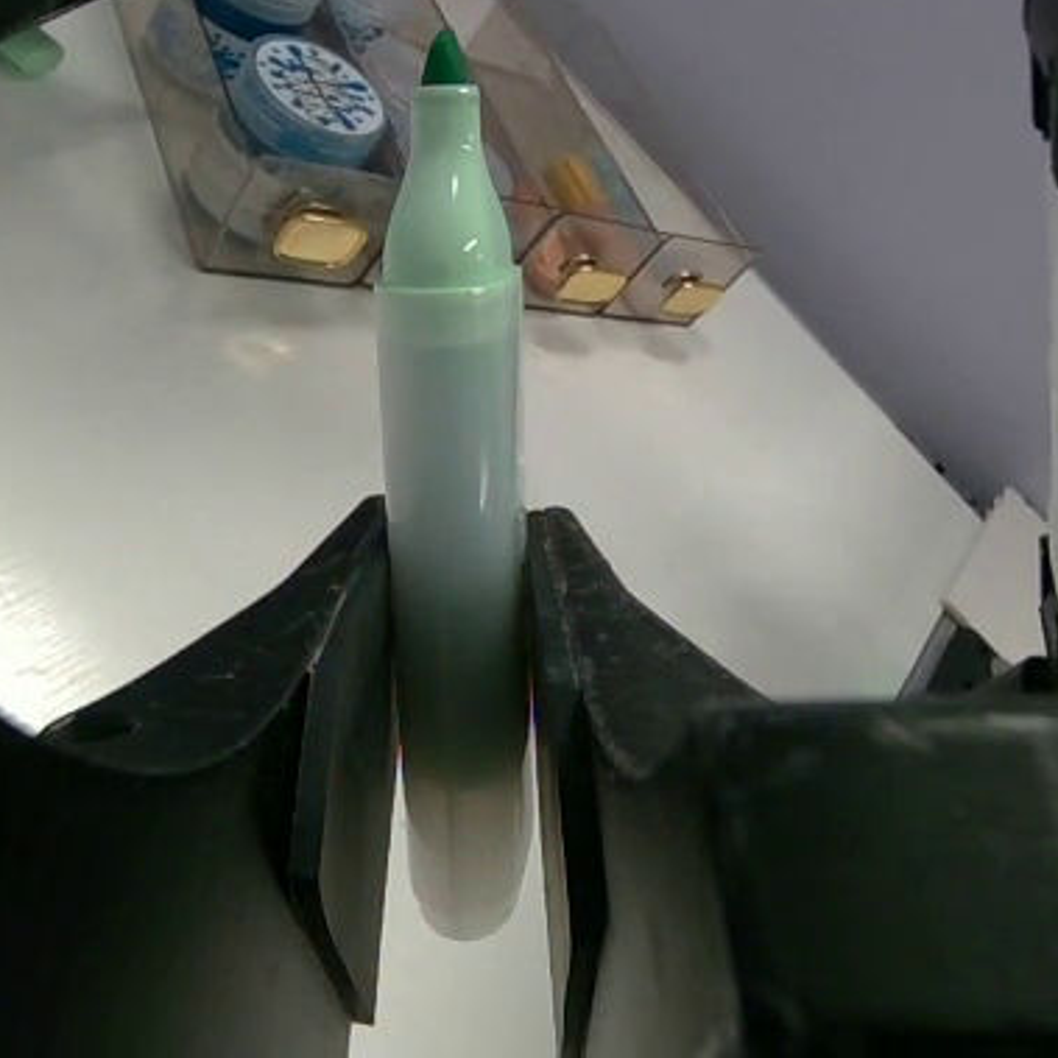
The true length of the green marker located at (450,277), not its pixel size, is 10 centimeters.
